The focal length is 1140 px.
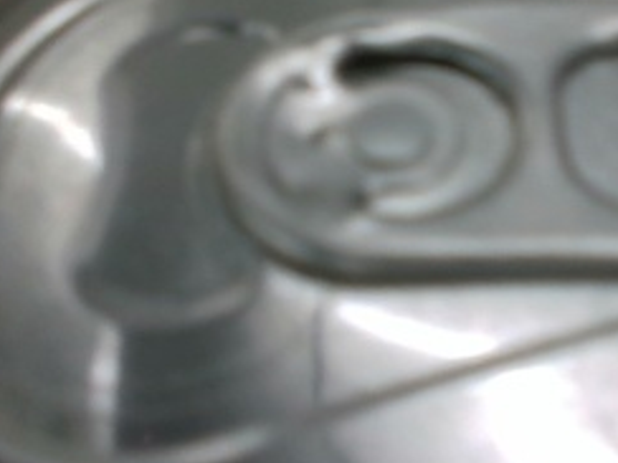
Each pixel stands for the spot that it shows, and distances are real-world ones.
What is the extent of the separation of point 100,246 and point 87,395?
18mm

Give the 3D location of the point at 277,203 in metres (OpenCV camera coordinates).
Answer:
(-0.004, -0.004, 0.146)

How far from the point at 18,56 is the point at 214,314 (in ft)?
0.13

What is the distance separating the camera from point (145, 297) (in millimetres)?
132

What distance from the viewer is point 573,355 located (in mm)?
156

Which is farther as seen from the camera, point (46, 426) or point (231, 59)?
point (231, 59)

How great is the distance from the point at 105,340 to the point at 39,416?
0.034ft

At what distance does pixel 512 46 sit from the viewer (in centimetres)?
16.2

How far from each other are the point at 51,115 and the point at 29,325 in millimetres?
27

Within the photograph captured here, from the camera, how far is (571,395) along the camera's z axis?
150mm

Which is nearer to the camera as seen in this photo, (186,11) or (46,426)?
(46,426)

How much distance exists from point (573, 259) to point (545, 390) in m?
0.02

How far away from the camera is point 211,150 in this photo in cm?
14.4

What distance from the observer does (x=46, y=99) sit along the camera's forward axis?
0.14 metres

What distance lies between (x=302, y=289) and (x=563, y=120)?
0.166 ft

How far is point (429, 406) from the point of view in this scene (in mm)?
136

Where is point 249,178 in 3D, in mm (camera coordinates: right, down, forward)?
(-8, -7, 146)

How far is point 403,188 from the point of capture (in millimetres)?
158

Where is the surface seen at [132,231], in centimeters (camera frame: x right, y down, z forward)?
(-2.0, 0.0, 13.6)

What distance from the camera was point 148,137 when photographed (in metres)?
0.14
